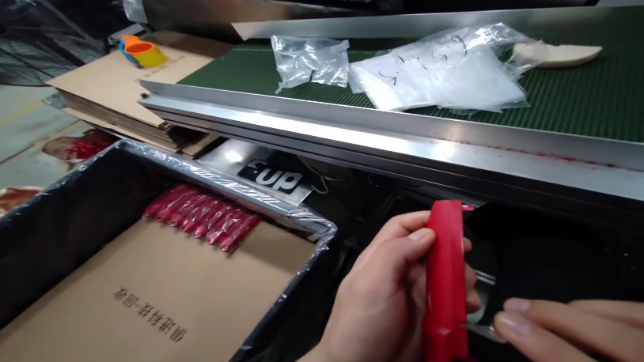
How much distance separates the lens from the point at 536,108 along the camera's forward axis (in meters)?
0.25

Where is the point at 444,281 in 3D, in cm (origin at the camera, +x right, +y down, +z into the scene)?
(6.9, 7.5, 13.2)

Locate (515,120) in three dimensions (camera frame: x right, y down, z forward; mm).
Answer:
(220, -93, 253)

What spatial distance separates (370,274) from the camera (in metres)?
0.13

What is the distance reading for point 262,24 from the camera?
2.237 feet

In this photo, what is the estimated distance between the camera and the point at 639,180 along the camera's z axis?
16.7cm

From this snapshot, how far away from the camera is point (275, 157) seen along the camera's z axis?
68.4 centimetres

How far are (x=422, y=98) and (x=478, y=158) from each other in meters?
0.14

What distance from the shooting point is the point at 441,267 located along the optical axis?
0.448 feet

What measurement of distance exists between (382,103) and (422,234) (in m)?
0.26

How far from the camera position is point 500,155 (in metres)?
0.23

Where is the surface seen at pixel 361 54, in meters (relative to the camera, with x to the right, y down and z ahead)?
(0.072, -0.305, 0.447)

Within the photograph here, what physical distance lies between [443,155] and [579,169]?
12.0cm

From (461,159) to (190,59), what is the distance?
952 millimetres

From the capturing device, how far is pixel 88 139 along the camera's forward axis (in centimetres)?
124.2

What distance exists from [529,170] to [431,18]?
1.570 feet

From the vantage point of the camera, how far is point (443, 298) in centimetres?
12.9
